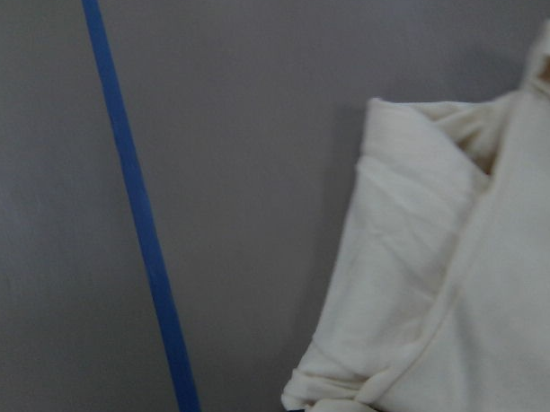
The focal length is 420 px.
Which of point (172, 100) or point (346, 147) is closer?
point (346, 147)

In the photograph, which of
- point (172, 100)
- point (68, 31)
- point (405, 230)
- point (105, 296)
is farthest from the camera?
point (68, 31)

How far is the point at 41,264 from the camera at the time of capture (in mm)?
222

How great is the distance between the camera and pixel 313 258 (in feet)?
0.637

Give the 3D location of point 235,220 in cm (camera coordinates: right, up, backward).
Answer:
(-1.9, -0.7, -20.7)

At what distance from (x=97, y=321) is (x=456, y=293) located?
17.0cm

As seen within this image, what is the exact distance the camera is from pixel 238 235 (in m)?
0.205

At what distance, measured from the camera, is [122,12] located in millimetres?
254

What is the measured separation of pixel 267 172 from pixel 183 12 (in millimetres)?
113

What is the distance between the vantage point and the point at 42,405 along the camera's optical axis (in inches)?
8.01

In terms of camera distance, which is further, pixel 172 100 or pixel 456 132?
pixel 172 100

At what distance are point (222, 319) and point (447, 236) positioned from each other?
0.358 feet

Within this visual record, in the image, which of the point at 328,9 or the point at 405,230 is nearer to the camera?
the point at 405,230

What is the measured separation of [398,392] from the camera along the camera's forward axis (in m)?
0.170

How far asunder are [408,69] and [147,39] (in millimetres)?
148

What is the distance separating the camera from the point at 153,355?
0.198m

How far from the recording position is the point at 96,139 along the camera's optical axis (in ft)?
0.771

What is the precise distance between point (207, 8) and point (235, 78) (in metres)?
0.050

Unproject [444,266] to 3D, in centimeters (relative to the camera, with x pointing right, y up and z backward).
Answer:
(7.3, -2.6, -18.0)

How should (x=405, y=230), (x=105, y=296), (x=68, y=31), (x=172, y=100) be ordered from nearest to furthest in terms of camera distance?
1. (x=405, y=230)
2. (x=105, y=296)
3. (x=172, y=100)
4. (x=68, y=31)

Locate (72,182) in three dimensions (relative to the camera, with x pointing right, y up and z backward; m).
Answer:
(-0.111, 0.013, -0.231)

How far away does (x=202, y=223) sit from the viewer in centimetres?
21.0

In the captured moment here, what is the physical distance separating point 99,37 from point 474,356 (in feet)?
0.862
